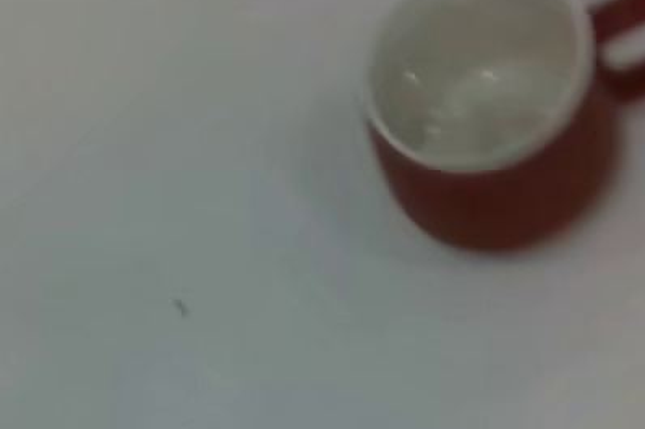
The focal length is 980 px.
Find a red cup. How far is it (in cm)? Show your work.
Pixel: (495, 93)
Edges: (402, 1), (618, 157)
Apparent span = sqrt((618 - 402)^2 + (157 - 1)^2) = 266 px
Physical span ≈ 10.5 cm
Distance from the camera = focal length * physical span / apparent span = 980 * 10.5 / 266 = 38.7 cm
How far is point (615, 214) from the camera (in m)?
0.40
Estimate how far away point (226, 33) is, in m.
0.48
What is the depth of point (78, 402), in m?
0.47
